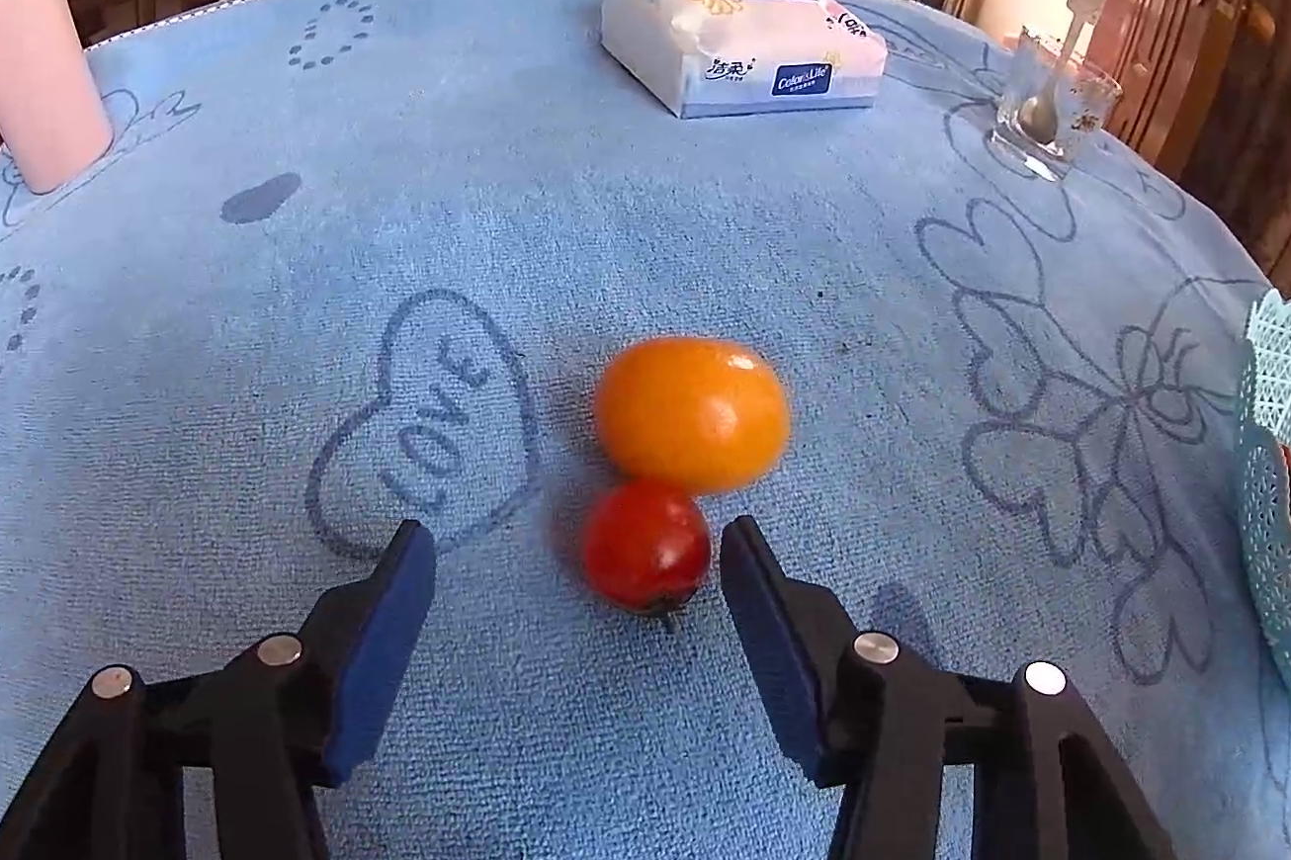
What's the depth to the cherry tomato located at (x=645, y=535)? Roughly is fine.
Approximately 11cm.
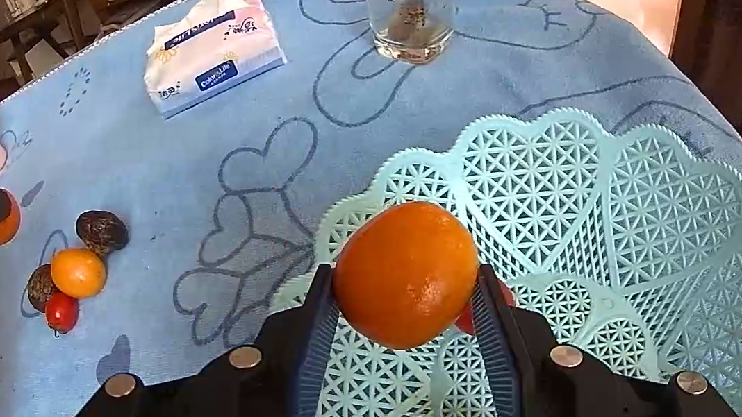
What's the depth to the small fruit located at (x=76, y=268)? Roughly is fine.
Approximately 22cm.
